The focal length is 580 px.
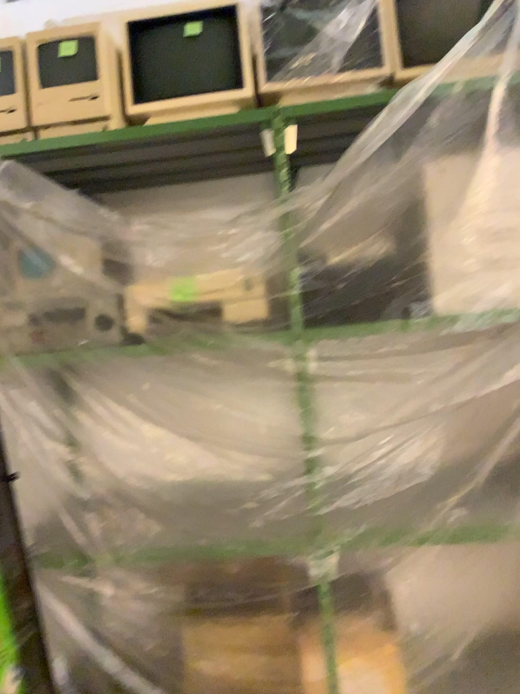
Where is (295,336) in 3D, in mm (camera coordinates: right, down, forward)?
(107, -9, 1694)

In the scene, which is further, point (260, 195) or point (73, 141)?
point (260, 195)

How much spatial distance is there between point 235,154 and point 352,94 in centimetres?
64

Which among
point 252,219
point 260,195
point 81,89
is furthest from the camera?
point 260,195

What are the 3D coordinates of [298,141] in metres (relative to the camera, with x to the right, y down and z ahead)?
(0.13, -0.66, 1.91)

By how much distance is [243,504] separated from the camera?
178cm

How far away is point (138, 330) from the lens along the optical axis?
1.82m

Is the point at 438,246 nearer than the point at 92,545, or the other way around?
the point at 438,246

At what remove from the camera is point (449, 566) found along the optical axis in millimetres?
1670

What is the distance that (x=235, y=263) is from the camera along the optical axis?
1687 millimetres

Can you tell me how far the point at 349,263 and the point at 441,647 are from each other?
1.19m

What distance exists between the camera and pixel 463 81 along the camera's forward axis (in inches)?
65.2

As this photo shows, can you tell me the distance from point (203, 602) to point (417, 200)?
54.1 inches

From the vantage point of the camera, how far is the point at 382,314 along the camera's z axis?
164 cm

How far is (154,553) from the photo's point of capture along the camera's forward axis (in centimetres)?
184

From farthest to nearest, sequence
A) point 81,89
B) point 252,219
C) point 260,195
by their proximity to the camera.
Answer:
point 260,195 → point 81,89 → point 252,219

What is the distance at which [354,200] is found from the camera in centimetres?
163

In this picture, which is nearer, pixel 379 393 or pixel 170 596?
pixel 379 393

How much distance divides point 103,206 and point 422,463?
141cm

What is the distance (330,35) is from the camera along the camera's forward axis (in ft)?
5.83

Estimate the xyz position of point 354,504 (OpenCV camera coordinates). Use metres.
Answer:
(0.29, 0.50, 1.74)

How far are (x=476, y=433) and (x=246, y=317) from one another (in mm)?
761

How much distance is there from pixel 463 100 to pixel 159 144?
3.60 feet
